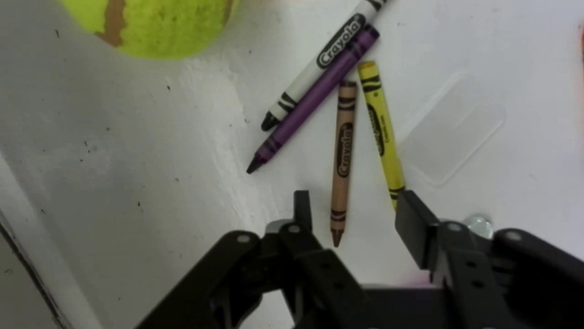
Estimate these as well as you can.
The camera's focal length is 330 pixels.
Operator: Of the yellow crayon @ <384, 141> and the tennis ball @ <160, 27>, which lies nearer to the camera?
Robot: Looks like the tennis ball.
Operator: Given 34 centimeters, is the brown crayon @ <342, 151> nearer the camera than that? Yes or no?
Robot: Yes
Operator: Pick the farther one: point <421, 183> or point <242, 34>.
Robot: Probably point <421, 183>.
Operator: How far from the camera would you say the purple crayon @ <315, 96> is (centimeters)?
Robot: 15.7 centimeters from the camera.
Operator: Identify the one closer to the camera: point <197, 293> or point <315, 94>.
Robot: I'd say point <197, 293>.
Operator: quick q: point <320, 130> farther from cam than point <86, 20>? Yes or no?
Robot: Yes
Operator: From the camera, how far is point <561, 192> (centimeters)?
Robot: Approximately 18.4 centimeters.
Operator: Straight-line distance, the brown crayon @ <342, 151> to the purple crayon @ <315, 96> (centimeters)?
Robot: Looks like 3.1 centimeters.
